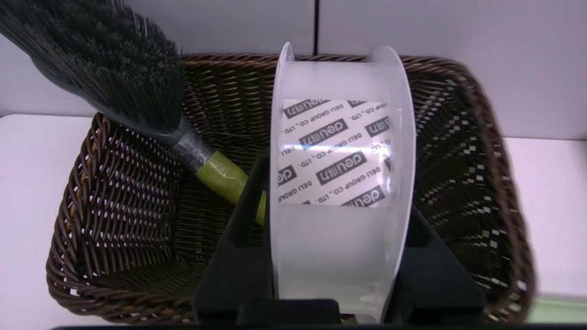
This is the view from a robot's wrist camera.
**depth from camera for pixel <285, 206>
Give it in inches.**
Estimated at 3.0 inches.

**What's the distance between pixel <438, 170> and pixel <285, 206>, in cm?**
roughly 21.8 centimetres

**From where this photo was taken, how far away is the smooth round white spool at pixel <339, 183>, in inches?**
2.9 inches.

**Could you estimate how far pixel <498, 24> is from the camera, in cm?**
Around 20.9 centimetres.

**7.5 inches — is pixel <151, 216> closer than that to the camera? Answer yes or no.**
No

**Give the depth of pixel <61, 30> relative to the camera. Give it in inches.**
Roughly 6.7 inches.

